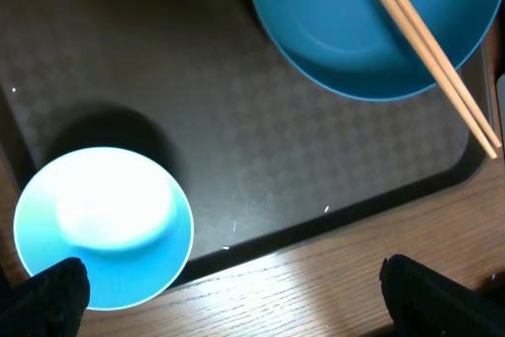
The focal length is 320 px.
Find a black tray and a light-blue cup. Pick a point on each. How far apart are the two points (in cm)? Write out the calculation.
Black tray: at (150, 58), depth ≈ 24.9 cm
Light-blue cup: at (103, 213), depth ≈ 26.0 cm
Gap in the image plane ≈ 13.0 cm
Depth gap = 26.0 - 24.9 = 1.1 cm
Distance = √(gap in the image plane² + depth gap²) = √(13.0² + 1.1²) = 13.0 cm
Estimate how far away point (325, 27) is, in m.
0.27
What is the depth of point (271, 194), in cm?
28.4
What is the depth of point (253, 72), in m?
0.26
